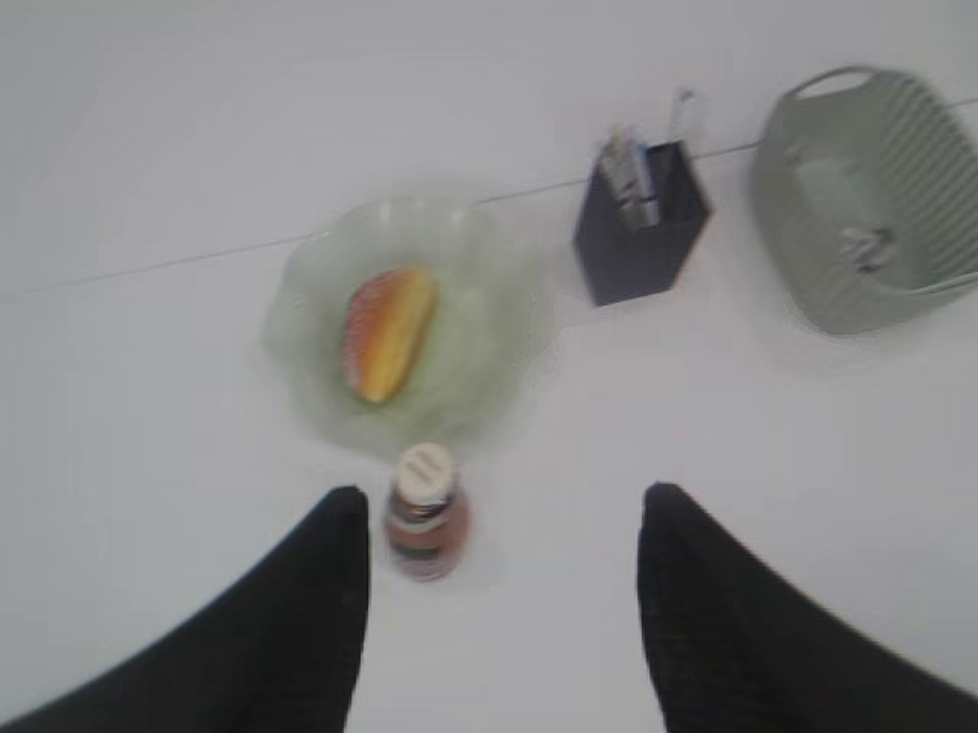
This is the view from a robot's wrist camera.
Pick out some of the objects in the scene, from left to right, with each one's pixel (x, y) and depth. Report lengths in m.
- brown bottle: [427, 519], 0.429 m
- green bowl: [494, 318], 0.621 m
- black pen holder: [618, 263], 0.586 m
- gray plastic basket: [865, 180], 0.715 m

